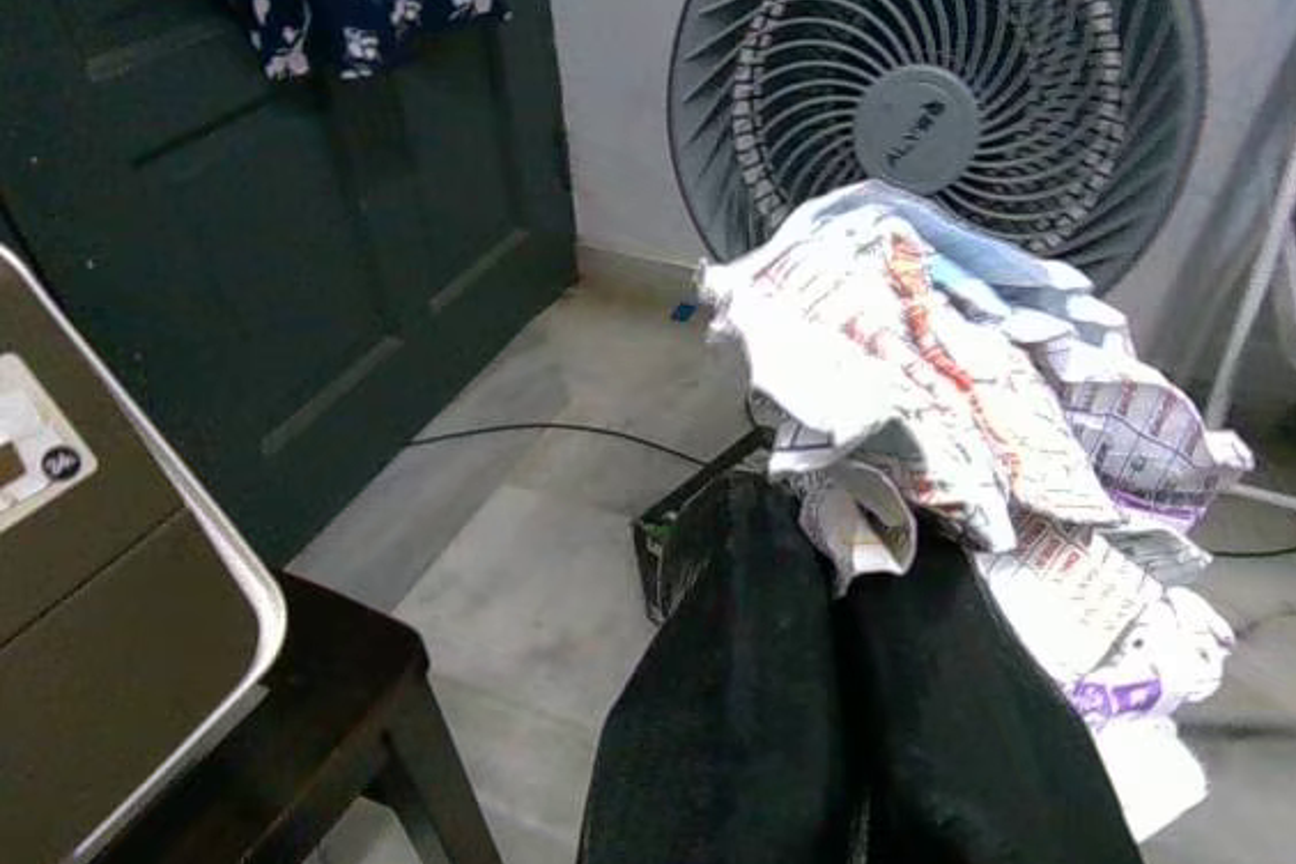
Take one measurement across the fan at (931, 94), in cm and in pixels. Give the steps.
Physical span ≈ 25.3 cm
Opposite edges: (669, 94), (1202, 94)
Span in pixels = 1202 - 669 = 533 px
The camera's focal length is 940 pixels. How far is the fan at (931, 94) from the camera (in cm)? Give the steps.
Depth = focal length · physical span / span in pixels = 940 · 25.3 / 533 = 44.6 cm
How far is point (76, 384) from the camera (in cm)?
33.7
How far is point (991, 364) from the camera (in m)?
0.098
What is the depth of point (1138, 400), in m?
0.108
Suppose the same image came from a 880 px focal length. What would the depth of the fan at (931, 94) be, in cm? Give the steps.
Depth = focal length · physical span / span in pixels = 880 · 25.3 / 533 = 41.8 cm
